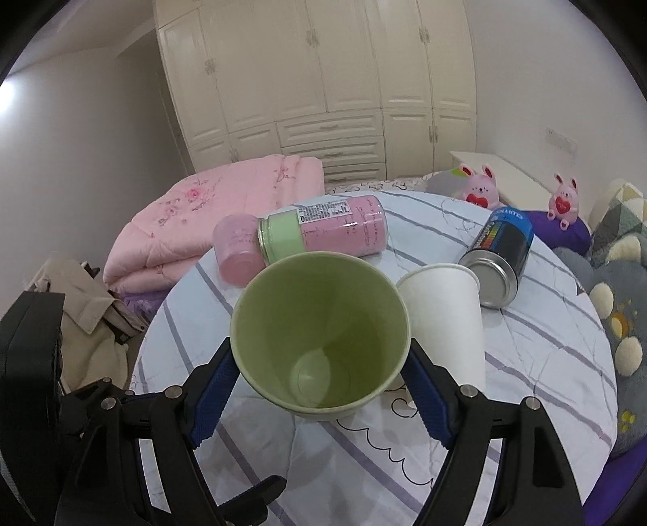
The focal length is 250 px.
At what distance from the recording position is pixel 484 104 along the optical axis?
1194mm

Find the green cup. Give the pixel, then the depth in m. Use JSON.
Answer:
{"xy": [319, 328], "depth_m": 0.155}

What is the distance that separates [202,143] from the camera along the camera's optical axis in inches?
65.79

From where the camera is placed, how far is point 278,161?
1270 millimetres

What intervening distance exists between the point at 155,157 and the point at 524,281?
3.403 meters

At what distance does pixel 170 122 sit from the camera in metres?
2.424

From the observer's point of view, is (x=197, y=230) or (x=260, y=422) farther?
(x=197, y=230)

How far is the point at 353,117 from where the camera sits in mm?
1536

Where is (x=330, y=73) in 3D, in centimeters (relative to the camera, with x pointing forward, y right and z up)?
(131.1, 7.9, 142.1)

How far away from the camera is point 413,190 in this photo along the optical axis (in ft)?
4.177

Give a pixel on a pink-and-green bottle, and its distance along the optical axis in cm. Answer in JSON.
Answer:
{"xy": [323, 231], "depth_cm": 24.8}

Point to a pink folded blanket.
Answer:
(210, 227)

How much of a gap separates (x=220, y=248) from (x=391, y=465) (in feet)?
0.868

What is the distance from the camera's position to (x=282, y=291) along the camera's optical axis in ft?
0.429

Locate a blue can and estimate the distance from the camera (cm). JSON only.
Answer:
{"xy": [497, 259], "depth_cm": 17.1}

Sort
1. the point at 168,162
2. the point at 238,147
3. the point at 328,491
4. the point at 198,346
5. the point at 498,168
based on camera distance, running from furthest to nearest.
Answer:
1. the point at 168,162
2. the point at 238,147
3. the point at 498,168
4. the point at 198,346
5. the point at 328,491

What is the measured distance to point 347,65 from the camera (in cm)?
126.0

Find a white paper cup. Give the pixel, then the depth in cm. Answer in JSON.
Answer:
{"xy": [445, 316], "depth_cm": 14.2}

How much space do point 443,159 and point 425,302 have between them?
2.025 metres

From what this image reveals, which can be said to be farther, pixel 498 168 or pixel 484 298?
pixel 498 168

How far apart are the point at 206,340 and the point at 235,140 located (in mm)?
1913

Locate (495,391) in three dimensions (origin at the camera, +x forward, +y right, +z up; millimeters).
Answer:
(142, 137, -89)
